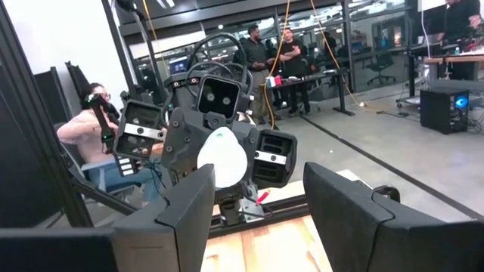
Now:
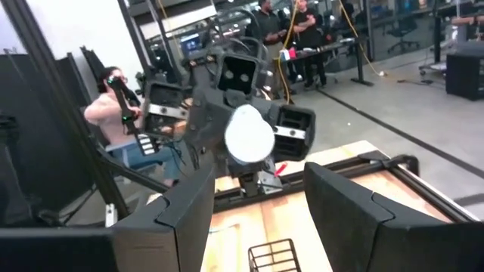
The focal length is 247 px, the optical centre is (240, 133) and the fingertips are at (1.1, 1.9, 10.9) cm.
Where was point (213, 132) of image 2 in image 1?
[190, 154]
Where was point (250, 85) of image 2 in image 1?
[233, 109]
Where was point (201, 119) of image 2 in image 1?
[178, 141]
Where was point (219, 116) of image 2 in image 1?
[197, 138]
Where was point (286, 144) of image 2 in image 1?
[267, 170]
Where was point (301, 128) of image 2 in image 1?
[282, 154]
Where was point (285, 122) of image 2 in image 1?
[266, 146]
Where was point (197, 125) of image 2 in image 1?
[174, 147]
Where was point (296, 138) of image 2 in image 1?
[277, 163]
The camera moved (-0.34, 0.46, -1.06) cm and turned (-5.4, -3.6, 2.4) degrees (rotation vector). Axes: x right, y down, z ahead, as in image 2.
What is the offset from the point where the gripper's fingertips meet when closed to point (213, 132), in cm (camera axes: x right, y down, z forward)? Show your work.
Match in image 1: (190, 154)
Lens distortion: small
Without the rotation = (190, 154) rotated by (5.4, 3.6, -2.4) degrees = (207, 132)
Disparity in x = 207 − 213 = -6 px, too small to triangulate
Estimated depth ≈ 23.4 cm
Right of the camera = (x − centre x) × depth ÷ focal length = (213 − 240) × 23.4 ÷ 247 = -2.6 cm
Down from the camera = (y − centre y) × depth ÷ focal length = (132 − 133) × 23.4 ÷ 247 = -0.1 cm
Offset = (right, down, depth) − fingertips = (-2.6, -0.1, 23.4) − (1.1, 1.9, 10.9) = (-3.7, -2.0, 12.5) cm
If I closed now, would that point be between the fingertips? no
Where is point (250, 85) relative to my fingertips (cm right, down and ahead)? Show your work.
Match in image 1: (233, 109)
Lens distortion: small
Without the rotation = (233, 109) rotated by (5.4, 3.6, -2.4) degrees = (247, 85)
Disparity in x = 247 − 250 = -3 px, too small to triangulate
Estimated depth ≈ 28.3 cm
Right of the camera = (x − centre x) × depth ÷ focal length = (250 − 240) × 28.3 ÷ 247 = 1.1 cm
Down from the camera = (y − centre y) × depth ÷ focal length = (85 − 133) × 28.3 ÷ 247 = -5.5 cm
Offset = (right, down, depth) − fingertips = (1.1, -5.5, 28.3) − (1.1, 1.9, 10.9) = (0.0, -7.4, 17.4) cm
If I closed now, would that point be between the fingertips? no
